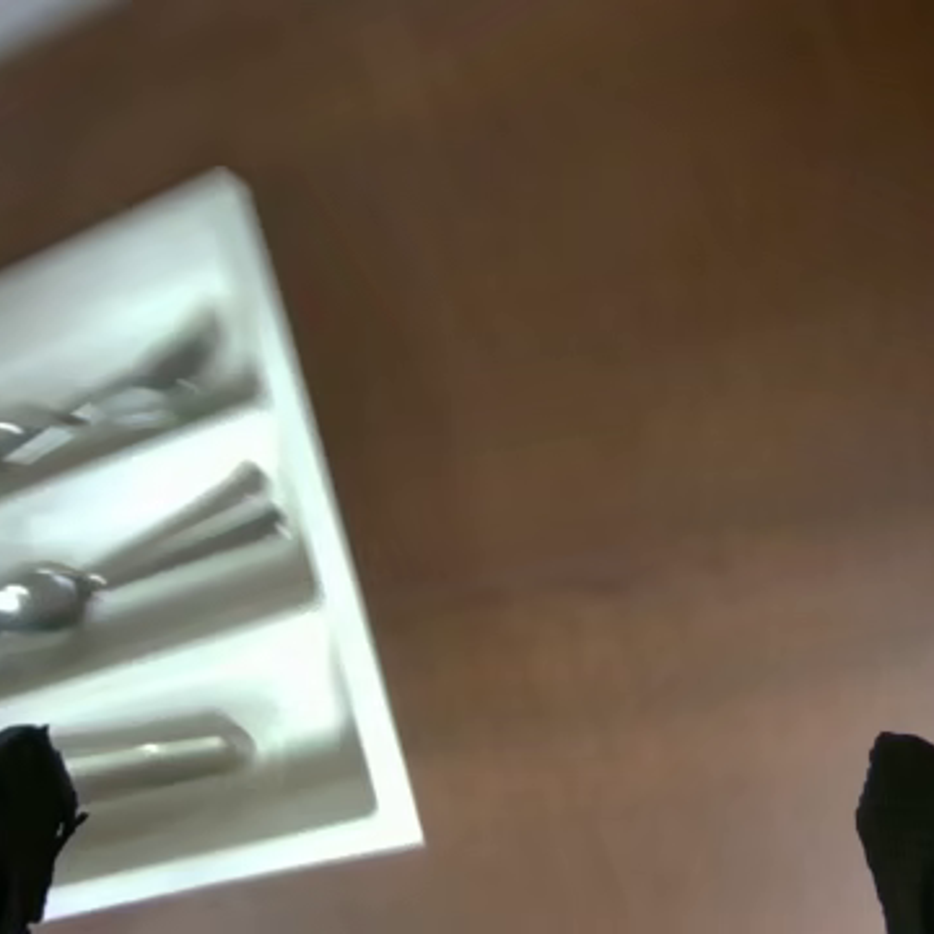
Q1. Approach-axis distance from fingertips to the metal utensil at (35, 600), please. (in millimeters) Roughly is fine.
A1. about 324 mm

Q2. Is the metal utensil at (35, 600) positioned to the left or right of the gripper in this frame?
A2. left

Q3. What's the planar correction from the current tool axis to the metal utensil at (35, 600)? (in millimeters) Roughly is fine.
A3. left by 240 mm, down by 194 mm

